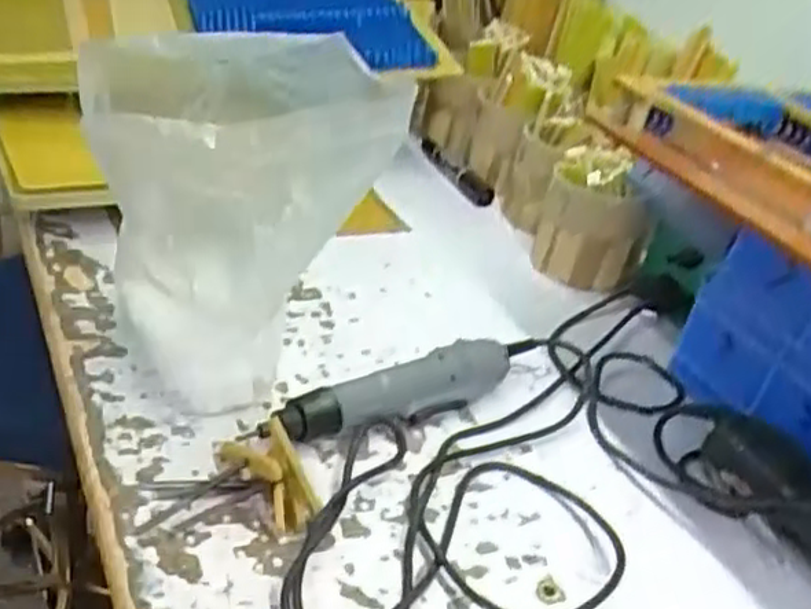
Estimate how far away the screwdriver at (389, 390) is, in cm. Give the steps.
Edge pixels: (287, 433), (509, 356)
Physical span across the view ≈ 16.5 cm
Apparent span = √((509 − 287)² + (433 − 356)²) = 235 px
Focal length ≈ 910 px
Depth = focal length × physical span ÷ apparent span = 910 × 16.5 ÷ 235 = 63.9 cm
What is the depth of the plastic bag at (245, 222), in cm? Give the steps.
Edge pixels: (245, 33), (245, 407)
Physical span across the view ≈ 25.0 cm
Apparent span = 407 − 33 = 374 px
Depth = focal length × physical span ÷ apparent span = 910 × 25.0 ÷ 374 = 60.8 cm
